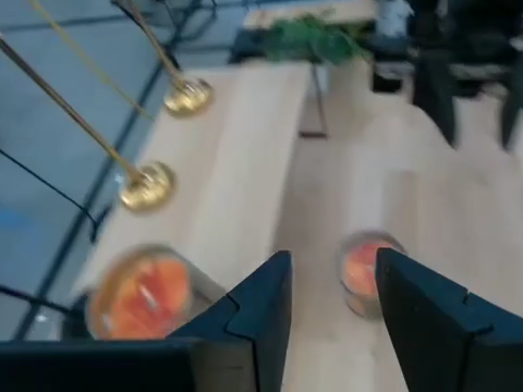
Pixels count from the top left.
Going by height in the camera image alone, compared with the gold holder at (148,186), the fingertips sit lower.
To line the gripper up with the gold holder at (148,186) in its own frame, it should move 17.3cm to the left and 6.2cm down.
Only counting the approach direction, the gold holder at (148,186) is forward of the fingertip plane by 26.7cm.
